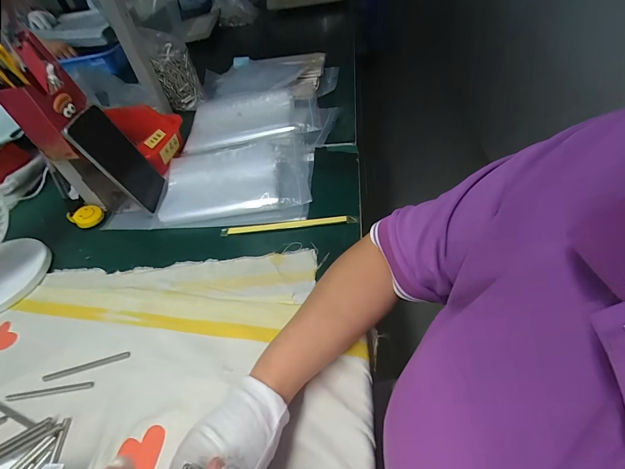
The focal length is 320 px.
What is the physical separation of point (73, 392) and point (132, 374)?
0.061 m

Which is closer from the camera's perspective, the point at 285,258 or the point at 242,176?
the point at 285,258

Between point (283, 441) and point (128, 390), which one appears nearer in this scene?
point (283, 441)

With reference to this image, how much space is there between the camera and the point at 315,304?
1.043 ft

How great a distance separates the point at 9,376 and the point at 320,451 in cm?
35.7

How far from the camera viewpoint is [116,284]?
1.424 ft

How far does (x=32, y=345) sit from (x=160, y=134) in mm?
382

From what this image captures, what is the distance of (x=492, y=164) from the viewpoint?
10.34 inches

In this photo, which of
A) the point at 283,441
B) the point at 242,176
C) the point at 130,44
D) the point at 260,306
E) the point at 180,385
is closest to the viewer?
the point at 283,441

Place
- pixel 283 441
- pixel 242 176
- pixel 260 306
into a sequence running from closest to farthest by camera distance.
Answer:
pixel 283 441
pixel 260 306
pixel 242 176

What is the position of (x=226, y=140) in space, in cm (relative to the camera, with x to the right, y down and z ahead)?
(-16.2, -17.7, 60.0)

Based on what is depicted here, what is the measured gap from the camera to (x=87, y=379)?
1.143 ft

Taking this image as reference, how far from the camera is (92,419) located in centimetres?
32.1

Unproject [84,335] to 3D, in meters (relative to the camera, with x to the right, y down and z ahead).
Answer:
(-0.275, 0.122, 0.388)

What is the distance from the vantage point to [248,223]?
1.594 ft

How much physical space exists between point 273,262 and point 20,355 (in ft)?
1.027

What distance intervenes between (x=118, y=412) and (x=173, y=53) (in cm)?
68.3

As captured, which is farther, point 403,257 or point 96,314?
point 96,314

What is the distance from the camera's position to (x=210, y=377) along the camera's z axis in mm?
331

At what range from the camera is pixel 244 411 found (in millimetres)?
250

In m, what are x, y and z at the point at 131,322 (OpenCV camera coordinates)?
(-0.223, 0.109, 0.397)

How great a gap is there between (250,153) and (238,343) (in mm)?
322

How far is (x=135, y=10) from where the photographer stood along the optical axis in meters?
0.684
